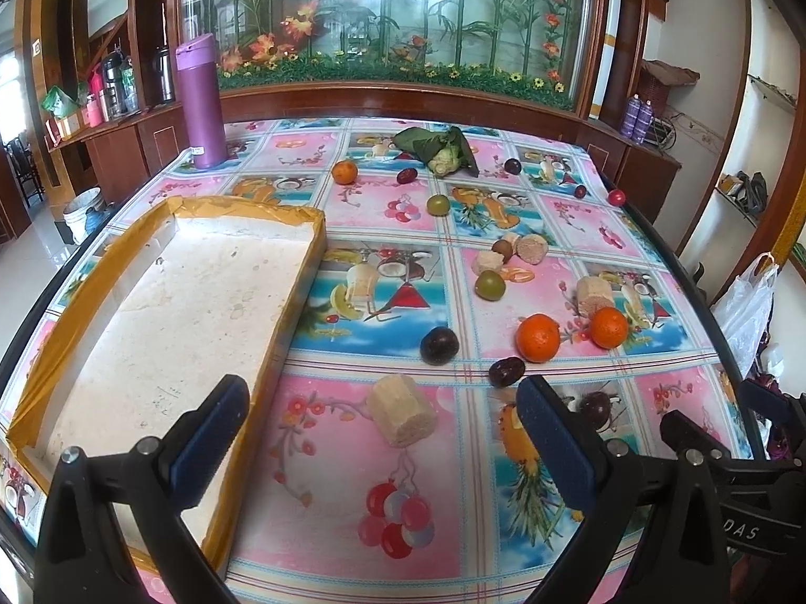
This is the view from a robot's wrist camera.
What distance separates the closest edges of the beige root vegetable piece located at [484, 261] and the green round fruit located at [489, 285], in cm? 1.4
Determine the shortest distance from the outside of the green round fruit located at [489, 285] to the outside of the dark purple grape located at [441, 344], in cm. 6.1
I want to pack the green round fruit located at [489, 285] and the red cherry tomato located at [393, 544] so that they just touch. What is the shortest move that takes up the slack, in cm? 18.1
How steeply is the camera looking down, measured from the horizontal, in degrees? 47
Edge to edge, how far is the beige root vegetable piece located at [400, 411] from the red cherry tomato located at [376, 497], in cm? 2.1
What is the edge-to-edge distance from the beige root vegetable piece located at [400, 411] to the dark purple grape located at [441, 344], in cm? 3.4
